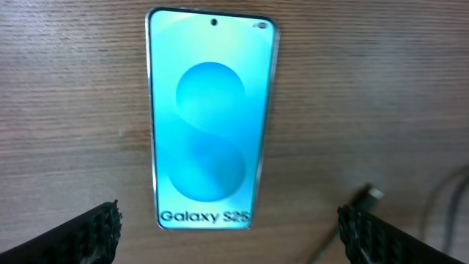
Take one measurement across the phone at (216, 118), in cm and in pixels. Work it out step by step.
True size ≈ 7.2 cm
Edges: (151, 118), (265, 118)
Size in the image = 265 − 151 = 114 px
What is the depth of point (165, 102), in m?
0.143
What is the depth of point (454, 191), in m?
0.209
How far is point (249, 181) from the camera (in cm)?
16.9
